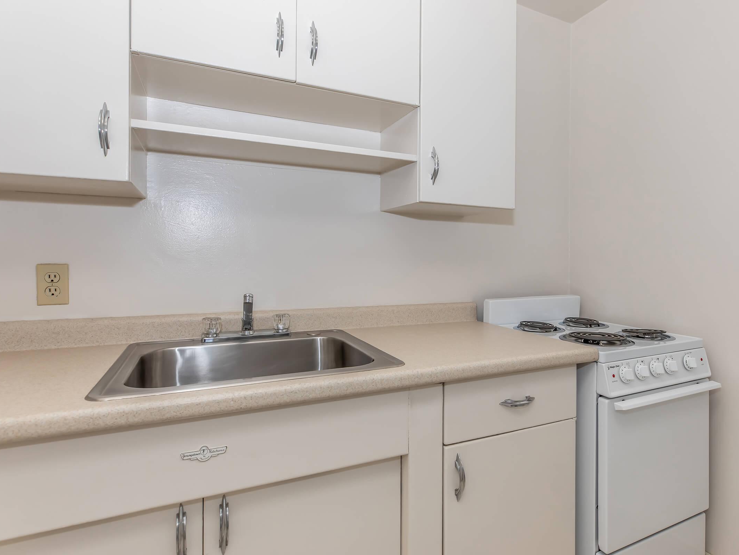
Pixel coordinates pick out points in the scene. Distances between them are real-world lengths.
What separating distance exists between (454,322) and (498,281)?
355 mm

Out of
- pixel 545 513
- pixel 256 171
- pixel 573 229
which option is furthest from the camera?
pixel 573 229

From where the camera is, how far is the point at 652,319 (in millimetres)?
1726

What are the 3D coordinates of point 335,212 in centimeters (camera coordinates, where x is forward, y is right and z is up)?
(166, -13, 26)

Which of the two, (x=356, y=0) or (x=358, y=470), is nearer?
(x=358, y=470)

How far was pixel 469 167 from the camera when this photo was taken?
1517 mm

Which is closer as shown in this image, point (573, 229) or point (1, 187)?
point (1, 187)

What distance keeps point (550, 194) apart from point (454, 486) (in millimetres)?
1588

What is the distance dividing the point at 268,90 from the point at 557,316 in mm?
1603

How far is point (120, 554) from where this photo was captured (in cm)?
87

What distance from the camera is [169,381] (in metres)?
1.30

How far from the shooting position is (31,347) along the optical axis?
50.3 inches

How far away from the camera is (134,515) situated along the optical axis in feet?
2.86

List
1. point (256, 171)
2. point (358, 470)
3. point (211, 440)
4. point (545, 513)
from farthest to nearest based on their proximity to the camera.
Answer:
point (256, 171) → point (545, 513) → point (358, 470) → point (211, 440)

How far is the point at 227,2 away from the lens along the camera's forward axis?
3.86 ft

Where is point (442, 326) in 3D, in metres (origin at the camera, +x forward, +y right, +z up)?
(1.71, 0.31, -0.21)

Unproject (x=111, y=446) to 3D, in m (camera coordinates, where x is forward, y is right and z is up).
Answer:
(0.82, -0.51, -0.33)

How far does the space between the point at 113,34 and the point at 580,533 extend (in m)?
2.04

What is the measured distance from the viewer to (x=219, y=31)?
3.85 ft

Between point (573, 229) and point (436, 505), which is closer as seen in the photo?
point (436, 505)

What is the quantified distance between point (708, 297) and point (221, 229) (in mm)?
1860

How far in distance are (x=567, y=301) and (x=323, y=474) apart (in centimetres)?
151

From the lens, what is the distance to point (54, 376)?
3.27 feet
